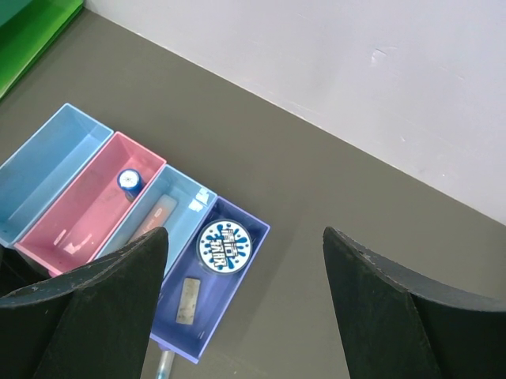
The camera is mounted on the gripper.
Prompt: How far to the side of the end effector does the purple bin at pixel [186, 339] lie?
A) 7.5 cm right
B) 7.5 cm left
Response: B)

Prompt: you're the gripper. is the pink bin at pixel [67, 237] less than 22 cm from your fingertips?
A) Yes
B) No
Response: B)

Prompt: Along the gripper's forward direction, how far do the fingertips have left to the purple bin at pixel [186, 339]?
A) 3.9 cm
B) 2.1 cm
Response: B)

